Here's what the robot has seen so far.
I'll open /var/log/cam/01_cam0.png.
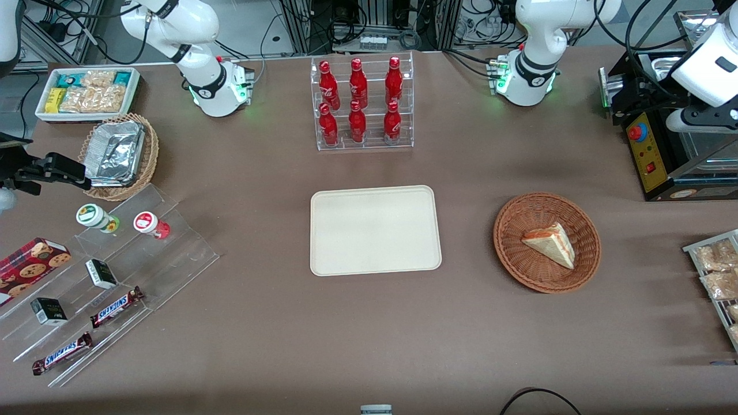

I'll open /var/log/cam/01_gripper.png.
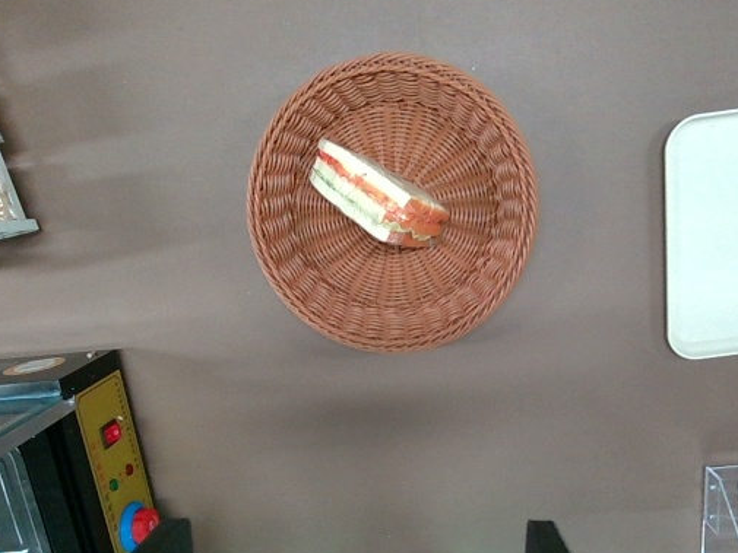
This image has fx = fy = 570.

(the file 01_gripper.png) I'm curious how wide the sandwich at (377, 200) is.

Approx. 5.6cm.

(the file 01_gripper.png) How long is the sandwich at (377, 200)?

Approx. 14.8cm.

